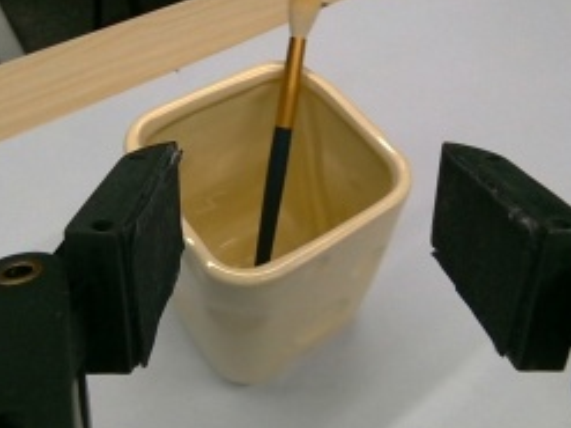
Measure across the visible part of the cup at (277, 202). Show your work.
True size ≈ 11.1 cm
Edges: (224, 79), (332, 330)
Apparent size = √((332 − 224)² + (330 − 79)²) = 273 px
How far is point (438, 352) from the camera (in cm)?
24.3
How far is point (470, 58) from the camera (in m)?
0.382
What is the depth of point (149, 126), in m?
0.180
